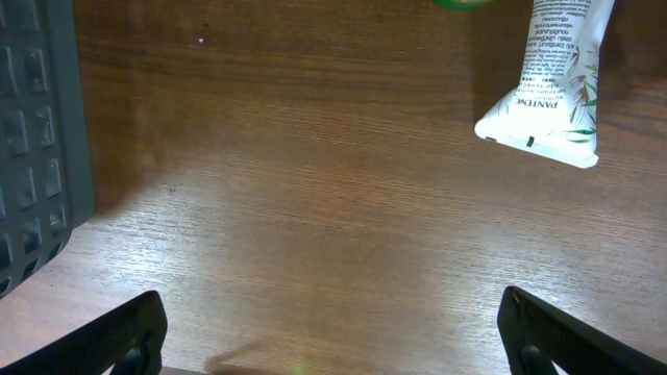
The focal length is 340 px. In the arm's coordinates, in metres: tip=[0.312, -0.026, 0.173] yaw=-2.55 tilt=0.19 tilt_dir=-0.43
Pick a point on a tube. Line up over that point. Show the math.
Tube: at (540, 120)
Going straight down, the gripper lands at: (356, 164)
Error right in the image ~ 0.113 m
Error up in the image ~ 0.042 m
Image right, in the arm's axes = (cos(yaw), sin(yaw)) = (cos(-2.55), sin(-2.55)) = (-0.830, -0.558)
Image up, in the arm's axes = (-sin(yaw), cos(yaw)) = (0.558, -0.830)
Move = error right * image right + error up * image up = 0.113 * (-0.830, -0.558) + 0.042 * (0.558, -0.830) = (-0.070, -0.098) m
Target = tip + move = (0.312, -0.026) + (-0.070, -0.098) = (0.242, -0.124) m
Length of the move = sqrt((-0.070)**2 + (-0.098)**2) = 0.120 m
Already lined up (within 0.02 m)? 0.120 >= 0.02, so no
